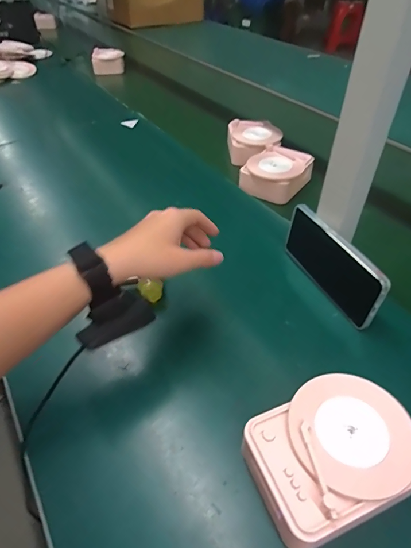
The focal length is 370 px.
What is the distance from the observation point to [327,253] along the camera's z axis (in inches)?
25.65

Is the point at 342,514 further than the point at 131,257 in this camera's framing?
No

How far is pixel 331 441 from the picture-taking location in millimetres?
309

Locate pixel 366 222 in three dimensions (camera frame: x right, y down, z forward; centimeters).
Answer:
(39.5, -12.7, 91.4)

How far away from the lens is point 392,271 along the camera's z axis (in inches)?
35.28

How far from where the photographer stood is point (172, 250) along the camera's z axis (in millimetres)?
372

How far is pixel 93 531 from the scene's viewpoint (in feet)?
1.386

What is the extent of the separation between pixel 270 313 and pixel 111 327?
248 millimetres

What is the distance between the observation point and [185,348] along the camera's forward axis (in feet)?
1.646

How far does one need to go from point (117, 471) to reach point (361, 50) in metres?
0.524

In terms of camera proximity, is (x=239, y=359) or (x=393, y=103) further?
(x=239, y=359)

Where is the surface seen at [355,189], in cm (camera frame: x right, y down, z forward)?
(17.1, -9.7, 42.5)

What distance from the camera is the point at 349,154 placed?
405 mm

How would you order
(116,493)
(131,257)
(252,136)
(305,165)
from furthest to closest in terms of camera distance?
(252,136) → (305,165) → (116,493) → (131,257)

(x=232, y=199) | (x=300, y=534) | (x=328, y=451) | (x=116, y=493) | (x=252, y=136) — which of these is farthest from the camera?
(x=232, y=199)

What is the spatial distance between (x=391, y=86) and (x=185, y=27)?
5.910 ft

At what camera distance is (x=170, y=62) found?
1.857 metres

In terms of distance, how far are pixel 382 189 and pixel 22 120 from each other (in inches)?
47.35

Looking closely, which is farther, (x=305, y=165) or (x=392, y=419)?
(x=305, y=165)

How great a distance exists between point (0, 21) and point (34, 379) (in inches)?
62.54

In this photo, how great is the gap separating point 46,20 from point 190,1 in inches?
26.53

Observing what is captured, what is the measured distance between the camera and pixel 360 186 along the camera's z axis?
426mm

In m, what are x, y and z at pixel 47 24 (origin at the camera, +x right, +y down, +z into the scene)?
(-0.726, -1.143, 1.710)
